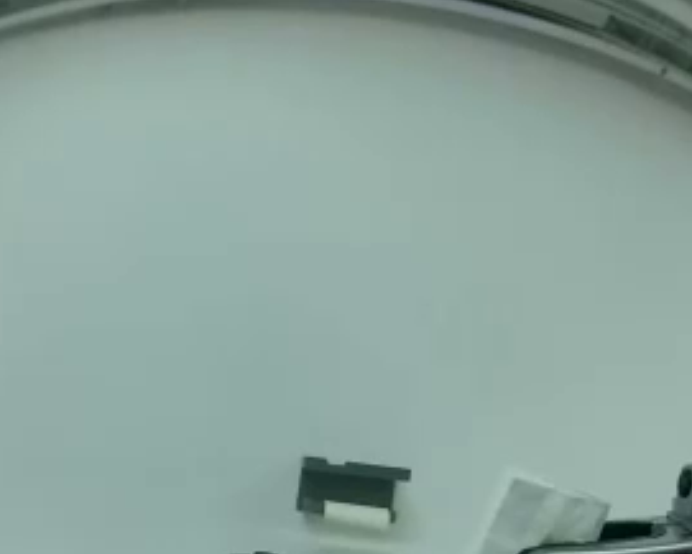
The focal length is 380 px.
(1) camera to the point at [182, 49] distance pls
Solution: 1076 mm
(2) camera to the point at [19, 231] distance pls
Solution: 730 mm
(3) camera to the point at [455, 527] distance pls
Solution: 614 mm
(4) camera to the point at [305, 213] distance pls
Solution: 856 mm
(5) camera to the point at [251, 59] distance pls
Solution: 1077 mm
(6) camera to the point at [266, 471] distance pls
Solution: 605 mm
